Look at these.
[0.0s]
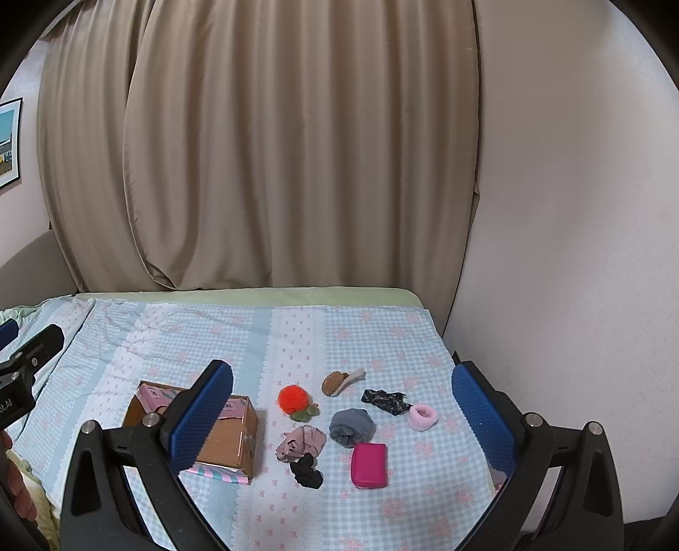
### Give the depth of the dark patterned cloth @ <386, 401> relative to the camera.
About 572 millimeters.

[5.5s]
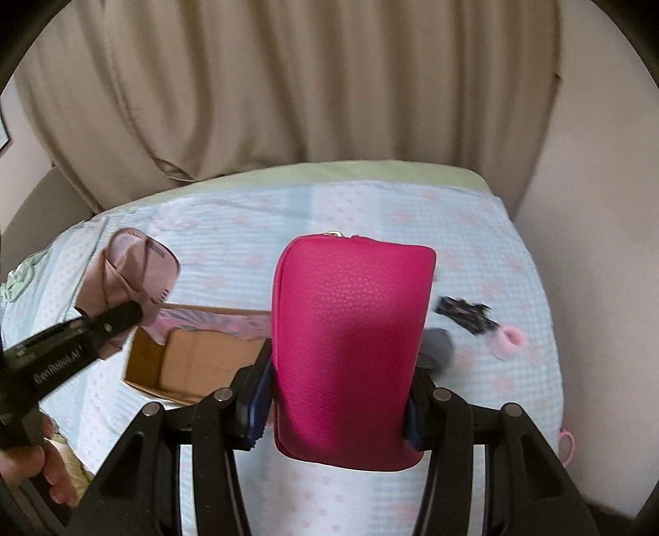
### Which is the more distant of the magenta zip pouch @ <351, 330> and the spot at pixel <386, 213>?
The spot at pixel <386, 213>.

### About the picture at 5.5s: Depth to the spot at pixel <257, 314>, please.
About 387 millimeters.

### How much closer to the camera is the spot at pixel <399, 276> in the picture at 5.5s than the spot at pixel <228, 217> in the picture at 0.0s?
799 millimeters.

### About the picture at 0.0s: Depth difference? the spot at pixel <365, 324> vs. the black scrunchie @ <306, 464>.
About 396 millimeters.

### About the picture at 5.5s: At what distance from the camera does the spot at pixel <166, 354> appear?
About 444 millimeters.

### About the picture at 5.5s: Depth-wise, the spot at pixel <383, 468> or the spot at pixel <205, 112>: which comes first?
The spot at pixel <383, 468>.

